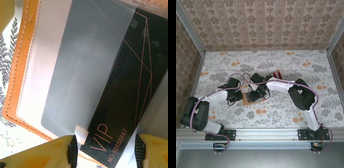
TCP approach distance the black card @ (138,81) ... 0.7 centimetres.
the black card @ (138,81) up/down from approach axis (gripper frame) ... Up: 3.4 centimetres.
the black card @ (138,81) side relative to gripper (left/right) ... Right.
